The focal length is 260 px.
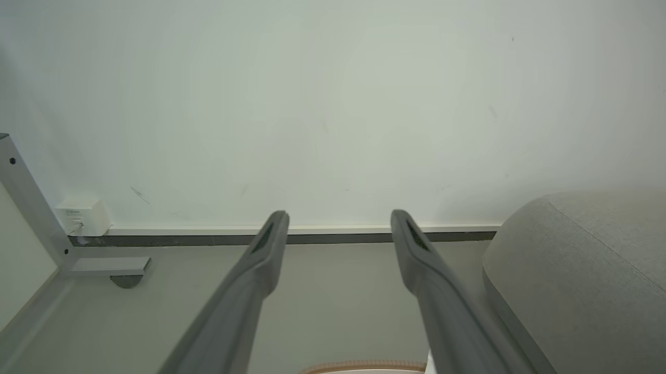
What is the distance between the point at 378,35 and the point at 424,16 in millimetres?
101

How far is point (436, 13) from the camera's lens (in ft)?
1.648

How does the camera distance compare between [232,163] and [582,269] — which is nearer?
[582,269]

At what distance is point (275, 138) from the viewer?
23.85 inches

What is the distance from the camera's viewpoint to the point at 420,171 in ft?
2.312

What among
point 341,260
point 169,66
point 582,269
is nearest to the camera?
point 582,269

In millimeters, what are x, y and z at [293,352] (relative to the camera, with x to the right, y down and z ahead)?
(-86, 326, 527)

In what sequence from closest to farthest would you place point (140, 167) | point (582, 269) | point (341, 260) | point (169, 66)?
point (582, 269) < point (169, 66) < point (140, 167) < point (341, 260)

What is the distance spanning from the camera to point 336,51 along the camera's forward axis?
522mm

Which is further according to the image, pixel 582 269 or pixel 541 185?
pixel 541 185

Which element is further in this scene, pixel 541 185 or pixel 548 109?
pixel 541 185

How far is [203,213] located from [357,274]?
46.1 cm

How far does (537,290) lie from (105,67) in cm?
96.2

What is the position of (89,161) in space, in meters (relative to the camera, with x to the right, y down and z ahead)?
(-0.582, -0.089, 0.576)

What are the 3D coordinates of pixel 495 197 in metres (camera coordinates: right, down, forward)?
(0.513, -0.005, 0.790)

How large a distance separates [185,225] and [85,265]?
23.1cm

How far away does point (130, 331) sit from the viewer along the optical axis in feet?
1.714

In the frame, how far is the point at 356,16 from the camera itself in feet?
1.613

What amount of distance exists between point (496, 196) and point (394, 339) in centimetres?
54.6

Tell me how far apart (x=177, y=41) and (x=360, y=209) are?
58.3cm

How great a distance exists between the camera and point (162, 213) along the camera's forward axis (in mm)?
674

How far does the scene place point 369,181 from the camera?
0.702 meters

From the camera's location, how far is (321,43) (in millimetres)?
511
